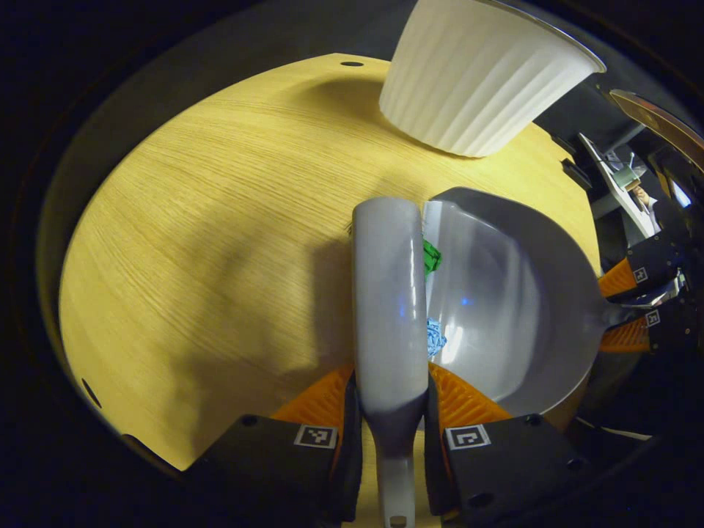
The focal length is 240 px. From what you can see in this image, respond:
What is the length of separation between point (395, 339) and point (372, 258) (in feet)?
0.131

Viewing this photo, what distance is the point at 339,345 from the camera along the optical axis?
0.487ft

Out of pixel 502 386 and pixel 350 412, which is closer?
pixel 350 412

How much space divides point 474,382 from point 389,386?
0.106 meters

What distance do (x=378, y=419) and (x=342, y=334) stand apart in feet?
0.234

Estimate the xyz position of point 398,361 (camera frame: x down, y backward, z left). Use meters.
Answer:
(0.047, -0.089, -0.018)

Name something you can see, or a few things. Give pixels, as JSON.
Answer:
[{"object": "pale wood-grain bench", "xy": [215, 220]}]

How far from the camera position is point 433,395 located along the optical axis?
84 millimetres

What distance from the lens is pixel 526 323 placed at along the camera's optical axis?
16.0cm

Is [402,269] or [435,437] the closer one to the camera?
[435,437]

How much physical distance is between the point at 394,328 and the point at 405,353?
1.4cm

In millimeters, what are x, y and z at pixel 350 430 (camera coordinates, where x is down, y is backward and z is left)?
(69, -66, 4)

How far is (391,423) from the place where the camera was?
0.279 feet

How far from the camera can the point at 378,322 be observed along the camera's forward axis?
0.304 ft

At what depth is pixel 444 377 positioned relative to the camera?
100 mm

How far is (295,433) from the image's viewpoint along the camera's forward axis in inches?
2.30

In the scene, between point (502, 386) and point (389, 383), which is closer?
point (389, 383)

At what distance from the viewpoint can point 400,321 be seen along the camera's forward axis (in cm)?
9.2
